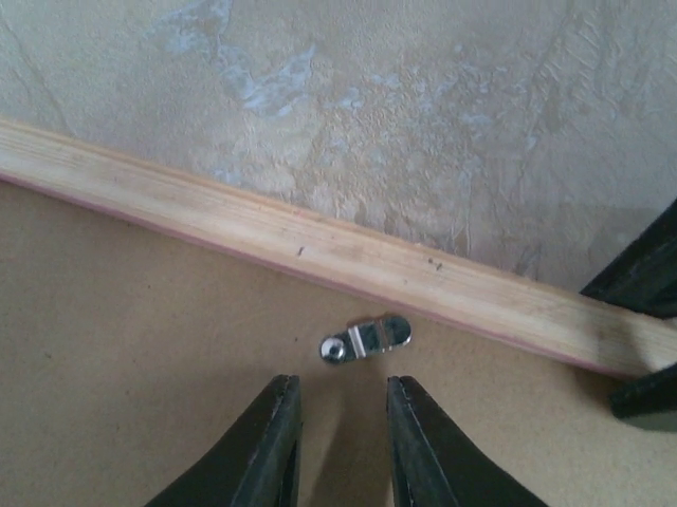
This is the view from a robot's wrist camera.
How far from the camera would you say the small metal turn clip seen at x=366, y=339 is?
103 millimeters

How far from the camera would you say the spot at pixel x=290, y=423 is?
87 millimeters

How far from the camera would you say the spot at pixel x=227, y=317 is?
107 millimeters

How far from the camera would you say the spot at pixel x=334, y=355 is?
103 millimeters

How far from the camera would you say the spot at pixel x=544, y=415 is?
102 millimeters

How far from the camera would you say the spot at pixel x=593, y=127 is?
133 millimeters

